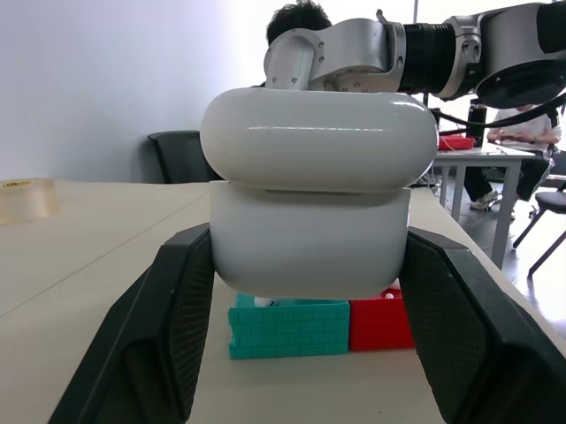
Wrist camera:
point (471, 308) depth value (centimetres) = 6.1
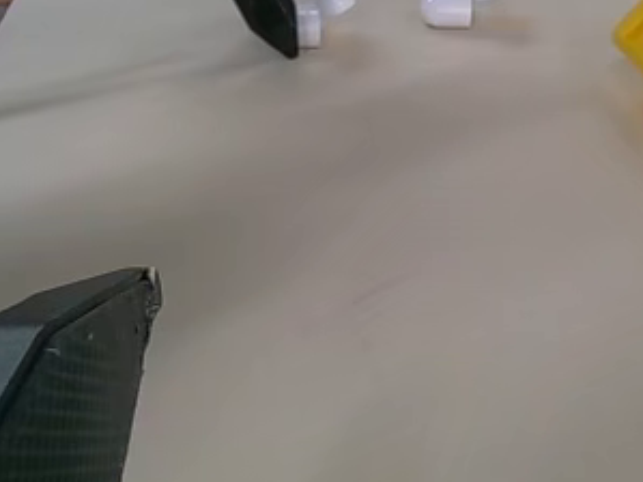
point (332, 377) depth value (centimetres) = 24.6
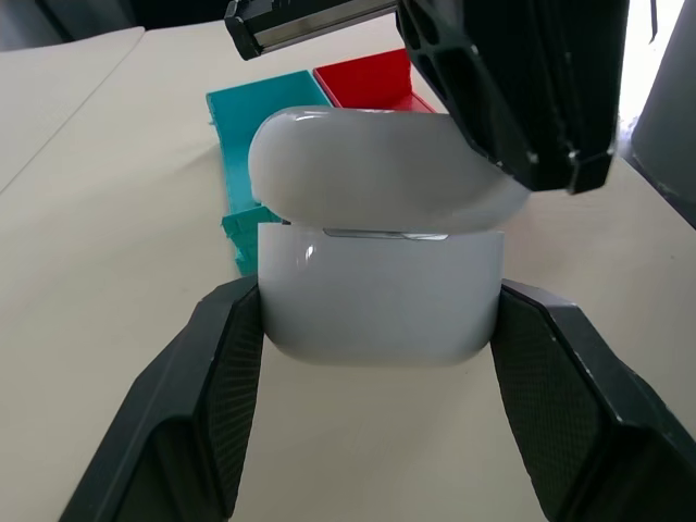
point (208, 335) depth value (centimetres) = 6.9
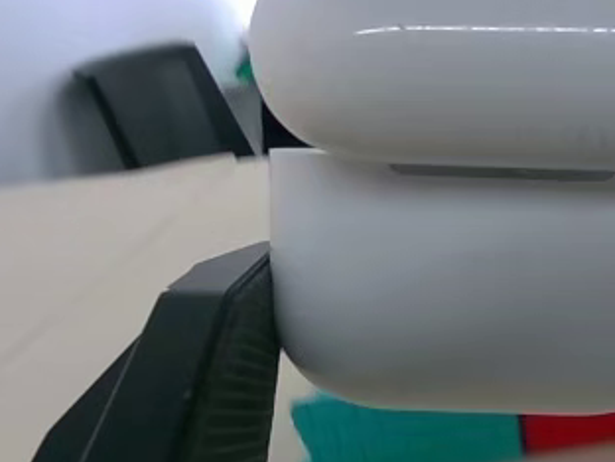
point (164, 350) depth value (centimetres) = 7.3
